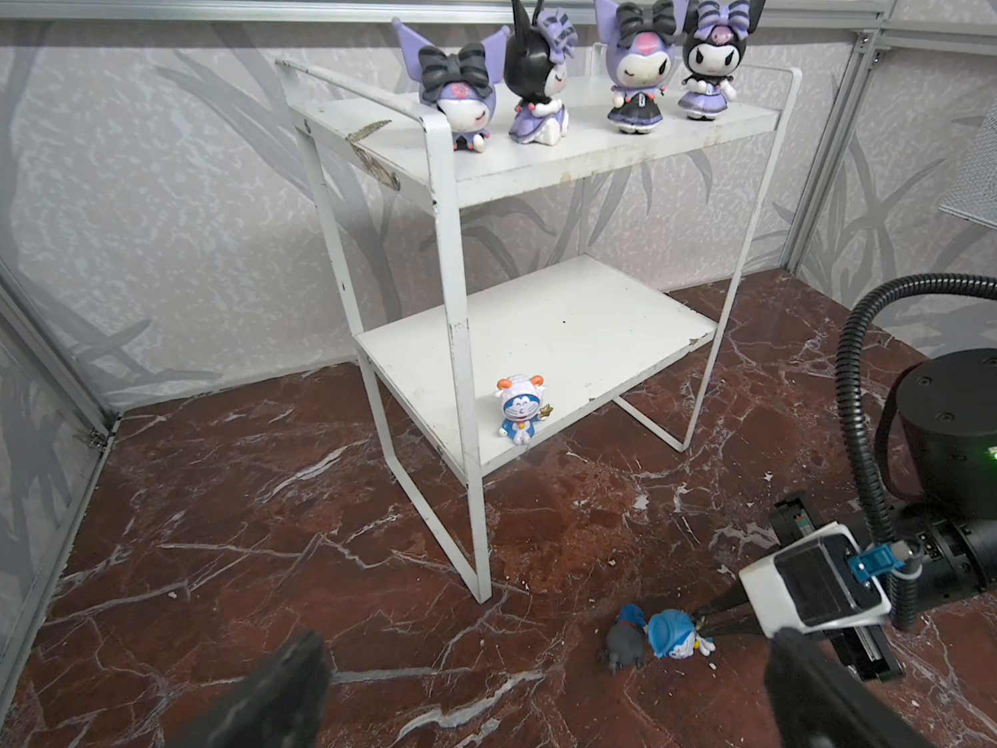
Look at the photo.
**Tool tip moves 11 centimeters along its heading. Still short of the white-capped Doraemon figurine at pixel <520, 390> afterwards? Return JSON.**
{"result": true}

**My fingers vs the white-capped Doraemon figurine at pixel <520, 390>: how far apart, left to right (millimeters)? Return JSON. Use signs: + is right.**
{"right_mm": -14}

